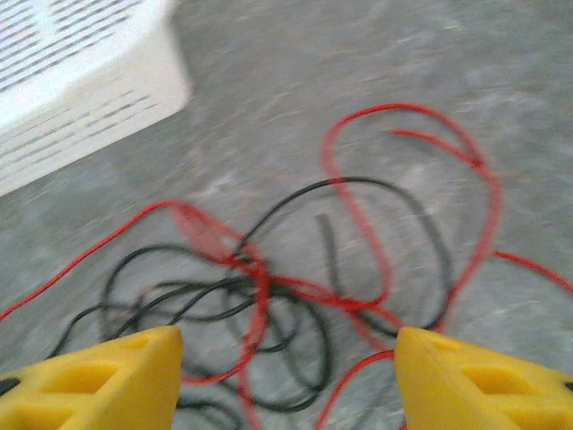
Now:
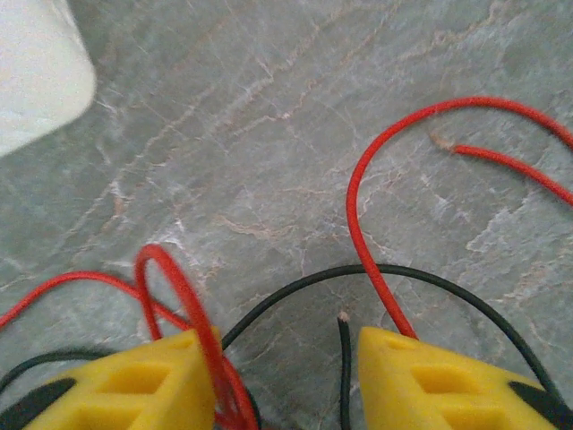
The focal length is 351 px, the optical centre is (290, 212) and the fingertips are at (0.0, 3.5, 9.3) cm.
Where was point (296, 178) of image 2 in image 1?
[301, 146]
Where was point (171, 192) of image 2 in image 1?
[228, 154]
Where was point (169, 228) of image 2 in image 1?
[226, 175]
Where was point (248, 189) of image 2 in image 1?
[273, 152]
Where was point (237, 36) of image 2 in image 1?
[271, 68]
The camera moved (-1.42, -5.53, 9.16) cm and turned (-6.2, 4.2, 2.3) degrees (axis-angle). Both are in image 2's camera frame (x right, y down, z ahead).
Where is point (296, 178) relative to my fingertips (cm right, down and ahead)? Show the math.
In image 1: (301, 146)
Lens distortion: small
Without the rotation = (301, 146) rotated by (6.2, -4.2, -2.3) degrees = (272, 106)
Shift in y = 106 - 178 = -72 px
Pixels from centre = 106 - 212 = -106 px
Depth = (focal length * move down - pixels from centre * move ahead) / shift = (351 * (-5.53) - (-106) * 9.16) / (-72) = (-1941.03 - (-970.96)) / (-72) = -970.07 / (-72) = 13.5 cm
Right of the camera = (x - centre x) * depth / focal length = (296 - 290) * 13.5 / 351 = 0.2 cm
Down from the camera = (y - centre y) * depth / focal length = (178 - 212) * 13.5 / 351 = -1.3 cm
From the fingertips = (right, down, depth) - fingertips = (0.2, -1.3, 13.5) - (0.0, 3.5, 9.3) = (0.2, -4.8, 4.2) cm
Between the fingers? no
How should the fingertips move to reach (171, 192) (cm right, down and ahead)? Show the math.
In image 1: (228, 154)
Lens distortion: small
Without the rotation = (228, 154) rotated by (6.2, -4.2, -2.3) degrees = (196, 116)
Shift in y = 116 - 192 = -76 px
Pixels from centre = 116 - 212 = -96 px
Depth = (focal length * move down - pixels from centre * move ahead) / shift = (351 * (-5.53) - (-96) * 9.16) / (-76) = (-1941.03 - (-879.36)) / (-76) = -1061.67 / (-76) = 14.0 cm
Right of the camera = (x - centre x) * depth / focal length = (171 - 290) * 14.0 / 351 = -4.7 cm
Down from the camera = (y - centre y) * depth / focal length = (192 - 212) * 14.0 / 351 = -0.8 cm
From the fingertips = (right, down, depth) - fingertips = (-4.7, -0.8, 14.0) - (0.0, 3.5, 9.3) = (-4.7, -4.3, 4.7) cm
Between the fingers? no
